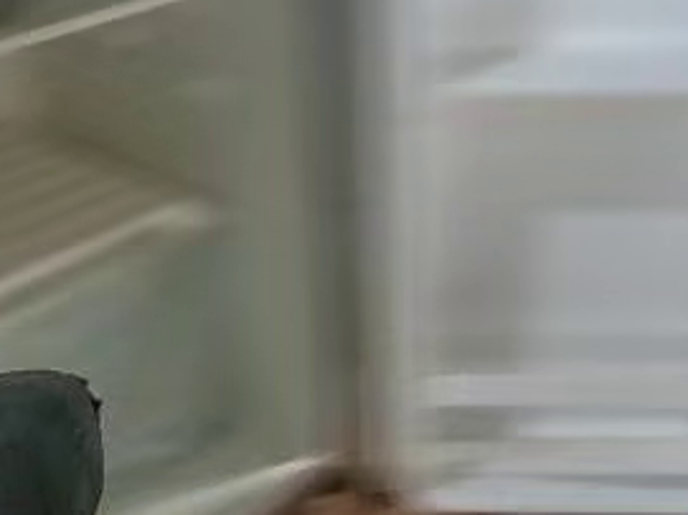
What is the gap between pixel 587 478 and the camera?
0.825 m

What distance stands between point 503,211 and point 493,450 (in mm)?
192

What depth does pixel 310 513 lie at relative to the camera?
94.3 cm

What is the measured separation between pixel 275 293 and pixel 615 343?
291 millimetres

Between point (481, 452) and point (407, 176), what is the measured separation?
0.255 m

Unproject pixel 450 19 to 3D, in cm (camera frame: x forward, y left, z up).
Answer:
(70.9, -7.1, 15.8)

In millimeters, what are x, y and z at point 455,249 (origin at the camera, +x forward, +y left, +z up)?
(818, -88, 5)

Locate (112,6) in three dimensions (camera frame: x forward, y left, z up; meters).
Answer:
(0.771, 0.166, 0.180)

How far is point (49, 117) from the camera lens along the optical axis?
97.5 cm

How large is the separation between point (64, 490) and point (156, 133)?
832 mm

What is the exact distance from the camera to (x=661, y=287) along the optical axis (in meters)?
0.832

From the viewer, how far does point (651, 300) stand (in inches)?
32.96

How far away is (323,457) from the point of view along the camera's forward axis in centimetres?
94.4

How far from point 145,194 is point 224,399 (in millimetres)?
213

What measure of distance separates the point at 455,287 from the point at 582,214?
0.378 ft

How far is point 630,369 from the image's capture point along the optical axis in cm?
86.1

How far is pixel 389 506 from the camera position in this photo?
946mm

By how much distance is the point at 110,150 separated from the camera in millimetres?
940
